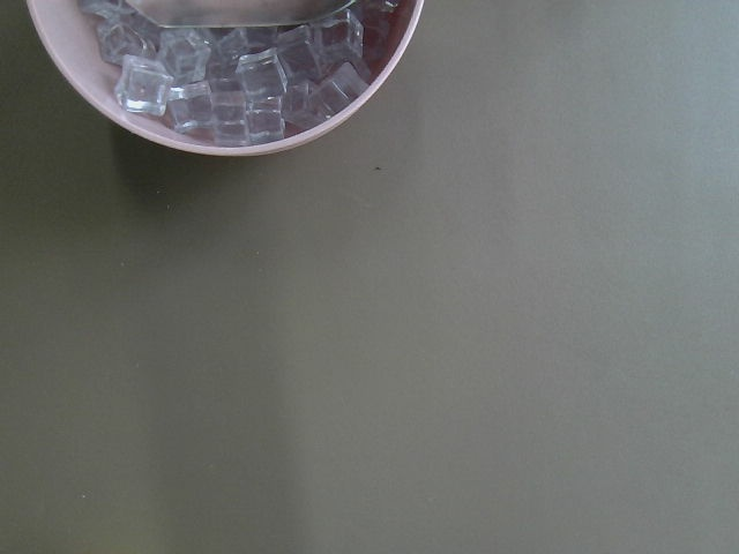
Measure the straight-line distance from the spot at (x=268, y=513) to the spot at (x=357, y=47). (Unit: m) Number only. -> 0.301
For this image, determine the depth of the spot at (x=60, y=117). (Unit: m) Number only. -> 0.353
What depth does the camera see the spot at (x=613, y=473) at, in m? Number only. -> 0.367
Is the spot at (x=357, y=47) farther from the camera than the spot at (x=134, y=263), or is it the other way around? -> spot at (x=134, y=263)
